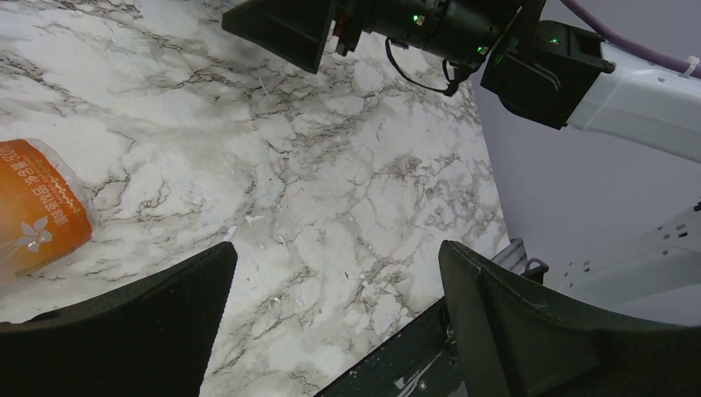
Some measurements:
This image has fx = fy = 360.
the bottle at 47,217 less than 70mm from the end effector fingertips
no
